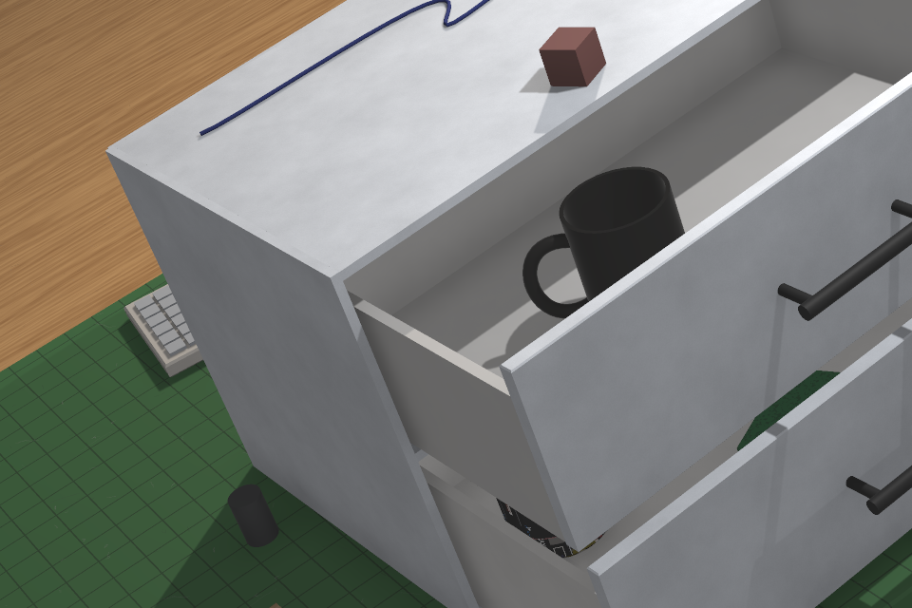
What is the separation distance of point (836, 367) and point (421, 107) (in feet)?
1.216

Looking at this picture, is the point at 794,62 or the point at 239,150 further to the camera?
the point at 794,62

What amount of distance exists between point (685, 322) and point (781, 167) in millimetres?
111

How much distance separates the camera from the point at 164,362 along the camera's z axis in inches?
75.09

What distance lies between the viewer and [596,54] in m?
1.460

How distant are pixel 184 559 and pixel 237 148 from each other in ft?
1.134

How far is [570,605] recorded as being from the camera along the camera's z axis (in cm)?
137.6

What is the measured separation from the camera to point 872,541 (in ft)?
4.708

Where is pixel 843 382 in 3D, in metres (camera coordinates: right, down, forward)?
(0.242, 0.049, 1.375)

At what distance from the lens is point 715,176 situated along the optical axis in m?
1.595

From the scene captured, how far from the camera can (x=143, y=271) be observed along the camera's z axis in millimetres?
3808

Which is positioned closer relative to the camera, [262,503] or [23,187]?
[262,503]

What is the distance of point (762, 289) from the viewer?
1326 mm

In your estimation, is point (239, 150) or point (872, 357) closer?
point (872, 357)

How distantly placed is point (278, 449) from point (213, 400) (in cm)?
20.1

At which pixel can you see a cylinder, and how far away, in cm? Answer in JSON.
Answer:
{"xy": [253, 515], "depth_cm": 165.8}

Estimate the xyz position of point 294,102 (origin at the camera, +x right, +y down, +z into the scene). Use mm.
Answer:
(-115, -144, 1570)

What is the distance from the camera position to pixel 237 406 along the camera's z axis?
1.702m
